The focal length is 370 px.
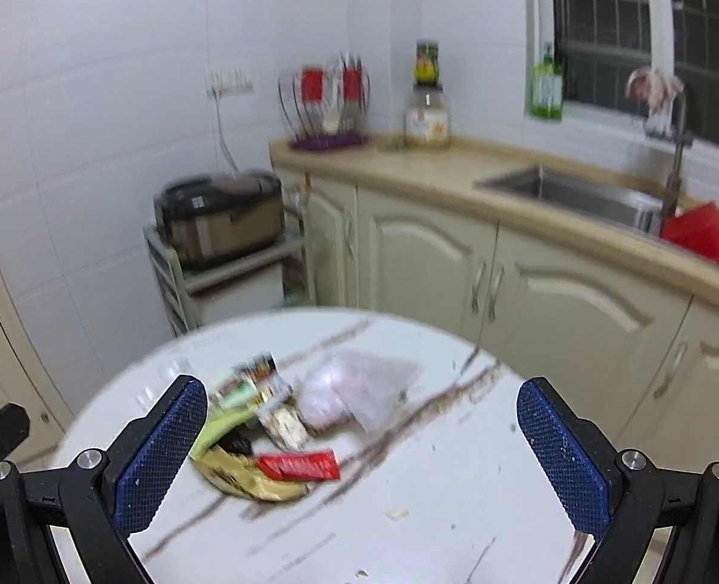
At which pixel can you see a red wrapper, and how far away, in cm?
[300,466], 30.4 cm

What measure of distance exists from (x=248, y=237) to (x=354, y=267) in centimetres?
33.1

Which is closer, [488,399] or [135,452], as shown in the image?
[135,452]

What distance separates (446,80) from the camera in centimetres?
120.7

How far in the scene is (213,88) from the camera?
3.237 feet

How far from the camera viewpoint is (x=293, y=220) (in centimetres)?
112.9

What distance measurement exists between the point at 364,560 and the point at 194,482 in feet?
0.57

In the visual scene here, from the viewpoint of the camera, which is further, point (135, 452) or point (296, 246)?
point (296, 246)

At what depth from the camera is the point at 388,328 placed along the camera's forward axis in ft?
1.69

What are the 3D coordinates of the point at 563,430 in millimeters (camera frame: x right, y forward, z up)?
(52, 81, -36)

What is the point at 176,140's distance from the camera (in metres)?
0.98

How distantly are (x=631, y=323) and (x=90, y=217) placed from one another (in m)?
1.38

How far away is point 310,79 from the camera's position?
1.07 meters

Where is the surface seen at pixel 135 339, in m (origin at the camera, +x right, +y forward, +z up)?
(-0.777, 1.119, -0.171)

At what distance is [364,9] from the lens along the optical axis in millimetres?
1109

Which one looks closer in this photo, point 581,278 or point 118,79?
point 581,278

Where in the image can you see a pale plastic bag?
(357, 390)

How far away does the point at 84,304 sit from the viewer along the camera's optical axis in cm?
95.2

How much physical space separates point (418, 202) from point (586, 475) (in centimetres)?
82.5
